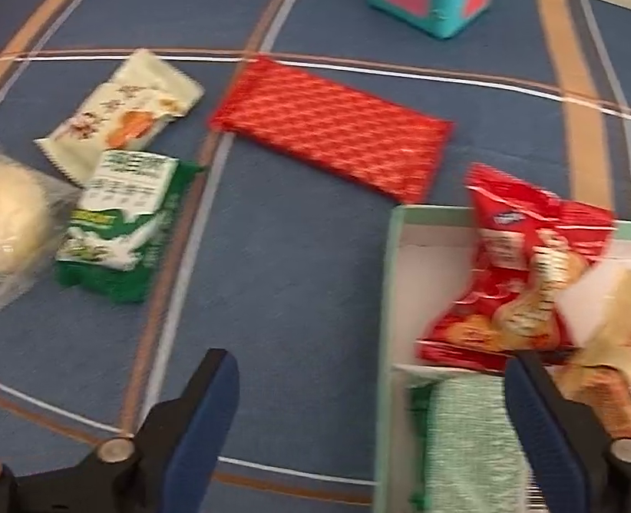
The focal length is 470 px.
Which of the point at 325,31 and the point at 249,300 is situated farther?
the point at 325,31

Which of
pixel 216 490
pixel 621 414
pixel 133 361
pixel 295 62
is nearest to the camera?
pixel 621 414

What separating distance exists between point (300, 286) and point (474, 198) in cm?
8.6

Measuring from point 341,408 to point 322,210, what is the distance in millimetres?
95

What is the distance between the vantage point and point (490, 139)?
0.24 m

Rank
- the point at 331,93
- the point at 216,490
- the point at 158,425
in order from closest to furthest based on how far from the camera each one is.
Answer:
1. the point at 158,425
2. the point at 216,490
3. the point at 331,93

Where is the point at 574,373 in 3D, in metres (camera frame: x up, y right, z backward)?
(-0.041, 0.087, -0.140)

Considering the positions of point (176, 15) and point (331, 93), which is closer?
point (331, 93)

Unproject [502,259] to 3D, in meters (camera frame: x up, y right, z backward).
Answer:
(-0.001, 0.073, -0.174)

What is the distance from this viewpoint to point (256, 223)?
22.8 centimetres

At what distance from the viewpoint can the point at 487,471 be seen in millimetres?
147

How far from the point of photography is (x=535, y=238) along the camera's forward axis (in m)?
0.17

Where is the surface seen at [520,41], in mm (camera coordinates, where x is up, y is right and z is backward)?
(151, 141, -283)

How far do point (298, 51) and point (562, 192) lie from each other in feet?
0.60

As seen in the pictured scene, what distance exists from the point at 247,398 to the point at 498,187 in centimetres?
13.5

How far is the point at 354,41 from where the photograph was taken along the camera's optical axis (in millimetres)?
285

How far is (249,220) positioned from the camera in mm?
229

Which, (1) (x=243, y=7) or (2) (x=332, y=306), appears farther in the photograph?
(1) (x=243, y=7)

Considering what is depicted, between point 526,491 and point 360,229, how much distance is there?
0.14 metres

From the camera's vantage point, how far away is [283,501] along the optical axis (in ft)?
0.57

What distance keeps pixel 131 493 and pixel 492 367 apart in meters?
0.15

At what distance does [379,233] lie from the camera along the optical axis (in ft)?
0.73

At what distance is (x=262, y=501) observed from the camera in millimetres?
173
